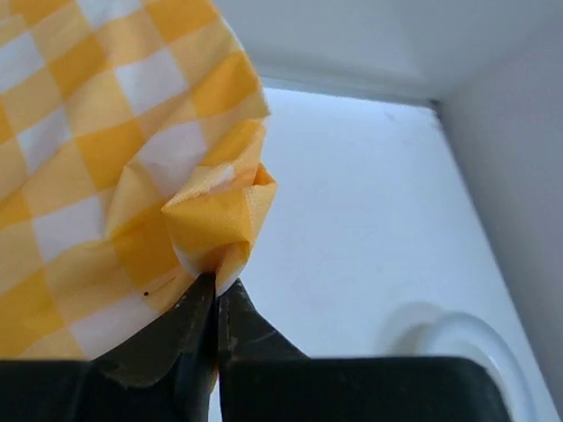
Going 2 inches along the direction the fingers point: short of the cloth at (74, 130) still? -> Yes.
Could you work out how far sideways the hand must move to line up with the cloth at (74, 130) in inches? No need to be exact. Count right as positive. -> -3
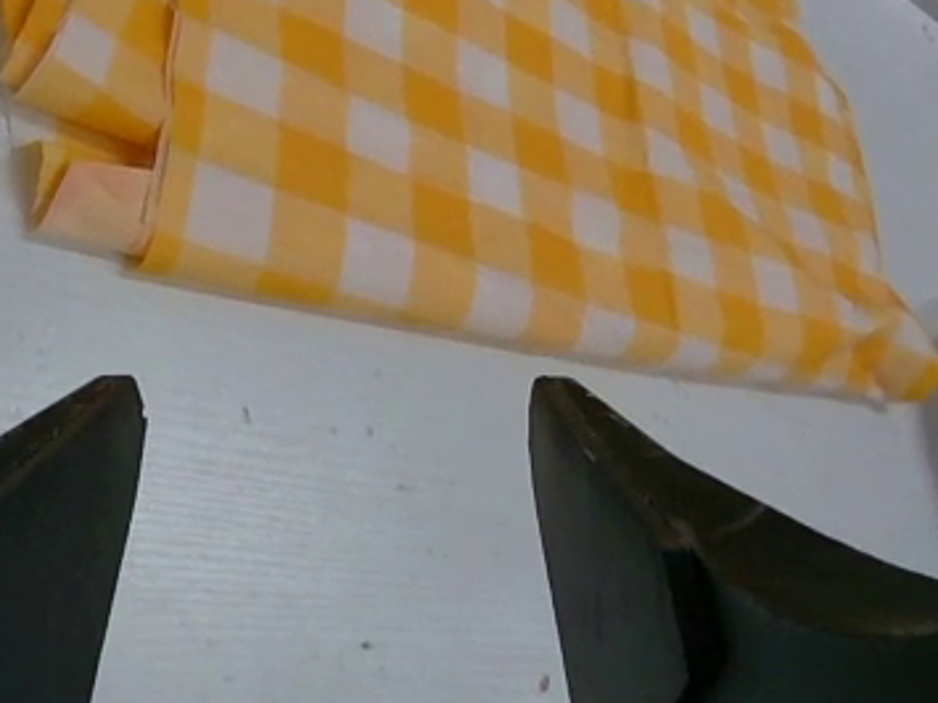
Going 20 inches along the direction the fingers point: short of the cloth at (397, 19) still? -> No.
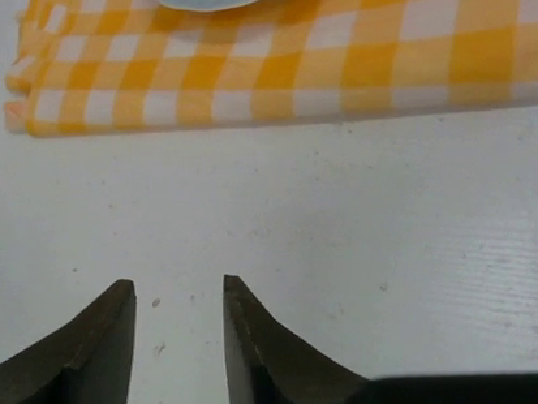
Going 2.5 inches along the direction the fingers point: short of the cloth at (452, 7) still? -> Yes.
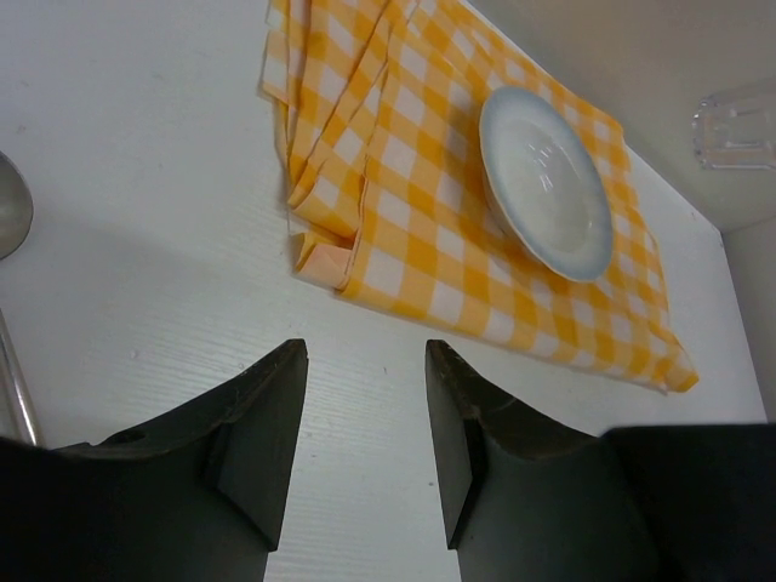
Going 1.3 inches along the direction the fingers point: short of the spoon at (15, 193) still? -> Yes.
